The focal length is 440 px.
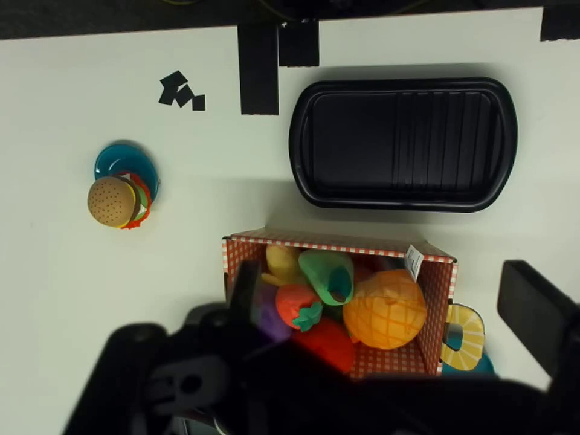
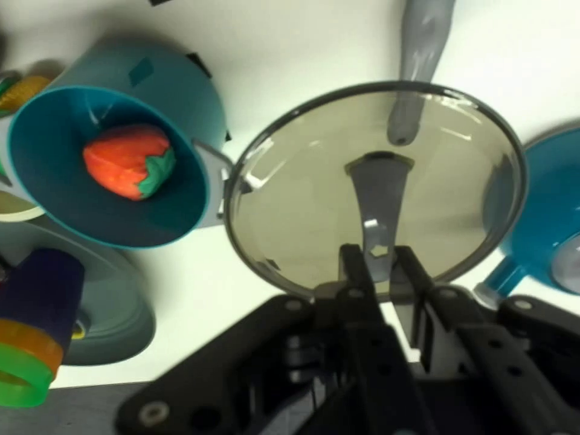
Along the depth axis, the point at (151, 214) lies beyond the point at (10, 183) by 4.2 centimeters.
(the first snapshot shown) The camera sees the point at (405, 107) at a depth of 52.0 centimeters.
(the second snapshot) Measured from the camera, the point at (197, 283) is 44.5 centimeters away.
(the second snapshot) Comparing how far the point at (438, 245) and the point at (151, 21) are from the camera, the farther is the point at (151, 21).
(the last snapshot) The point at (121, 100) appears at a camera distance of 30.3 centimeters.
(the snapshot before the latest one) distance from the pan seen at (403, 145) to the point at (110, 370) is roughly 48.9 centimeters
